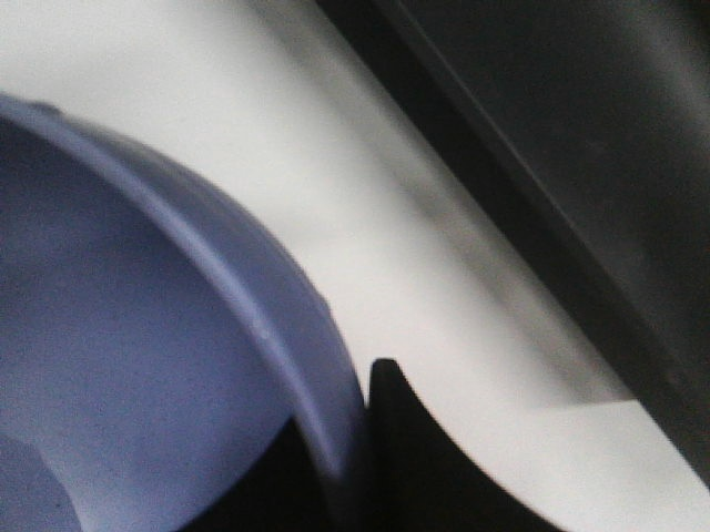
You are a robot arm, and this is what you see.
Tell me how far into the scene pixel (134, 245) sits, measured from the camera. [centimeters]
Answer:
13.1
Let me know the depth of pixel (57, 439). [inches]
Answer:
5.5
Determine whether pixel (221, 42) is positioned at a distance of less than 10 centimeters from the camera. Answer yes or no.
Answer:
No.
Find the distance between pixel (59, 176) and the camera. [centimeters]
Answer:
12.6
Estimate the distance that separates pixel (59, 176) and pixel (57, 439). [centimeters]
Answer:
6.7
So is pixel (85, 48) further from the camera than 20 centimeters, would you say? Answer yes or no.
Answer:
Yes.
